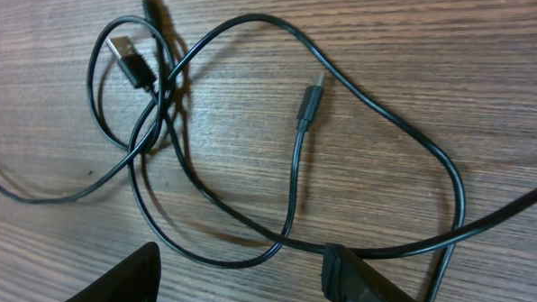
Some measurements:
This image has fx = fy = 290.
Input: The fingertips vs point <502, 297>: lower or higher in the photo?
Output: The fingertips are higher in the photo.
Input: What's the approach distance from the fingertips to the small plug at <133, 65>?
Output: 93 mm from the fingertips.
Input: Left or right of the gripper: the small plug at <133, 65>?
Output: left
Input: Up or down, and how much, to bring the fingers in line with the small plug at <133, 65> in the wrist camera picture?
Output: A correction of 47 mm up.
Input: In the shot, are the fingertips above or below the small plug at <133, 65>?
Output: The fingertips appear below the small plug at <133, 65> in the shot.
